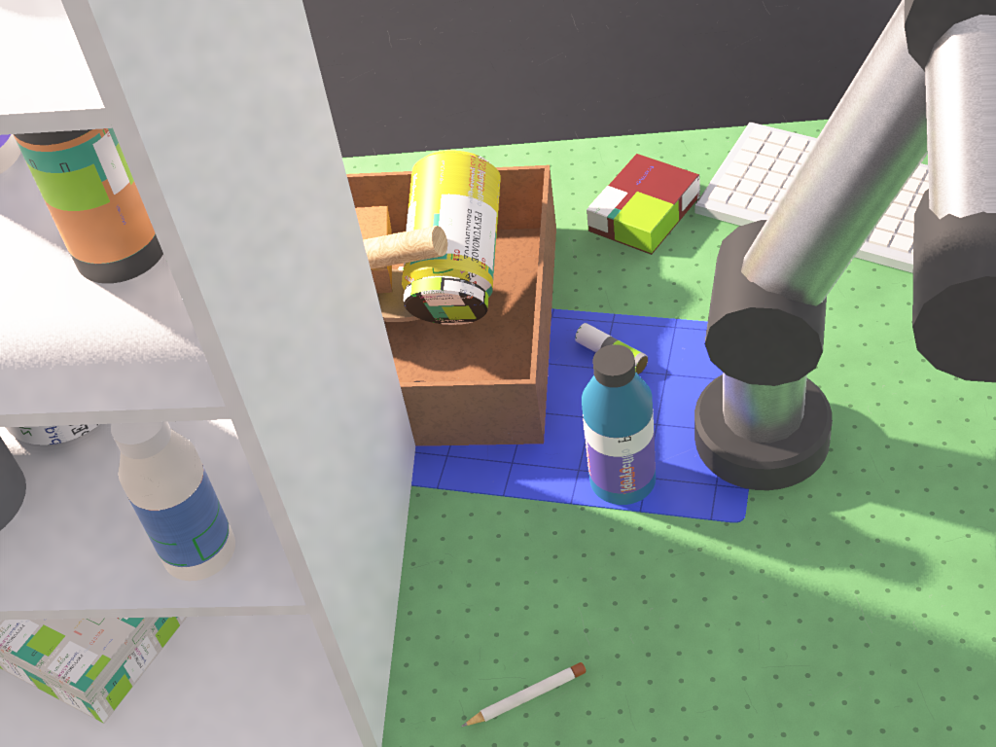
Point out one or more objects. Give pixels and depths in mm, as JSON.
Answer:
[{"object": "bottle", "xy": [619, 428], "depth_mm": 998}, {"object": "jar", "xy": [469, 231], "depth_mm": 1129}]

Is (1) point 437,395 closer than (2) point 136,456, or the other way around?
(2) point 136,456

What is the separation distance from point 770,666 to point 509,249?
0.480 m

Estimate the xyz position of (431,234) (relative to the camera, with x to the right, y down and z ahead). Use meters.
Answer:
(-0.053, -0.111, 1.100)

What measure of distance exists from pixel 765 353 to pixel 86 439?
467 millimetres

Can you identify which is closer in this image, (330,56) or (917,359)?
(917,359)

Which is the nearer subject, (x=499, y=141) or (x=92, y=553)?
(x=92, y=553)

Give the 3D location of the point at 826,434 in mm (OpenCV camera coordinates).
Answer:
(251, 47, 1051)

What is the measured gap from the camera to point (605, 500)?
1071 mm

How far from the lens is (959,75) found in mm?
729

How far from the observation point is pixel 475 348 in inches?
46.95

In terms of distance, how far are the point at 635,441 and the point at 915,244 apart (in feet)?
1.028

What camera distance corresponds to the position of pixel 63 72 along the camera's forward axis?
55.9 centimetres

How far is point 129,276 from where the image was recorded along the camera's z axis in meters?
0.743

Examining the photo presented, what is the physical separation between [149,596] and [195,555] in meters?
0.043

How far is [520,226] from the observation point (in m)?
1.285

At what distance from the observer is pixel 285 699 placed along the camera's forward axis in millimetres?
977

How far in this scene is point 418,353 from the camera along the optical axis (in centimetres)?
119.6
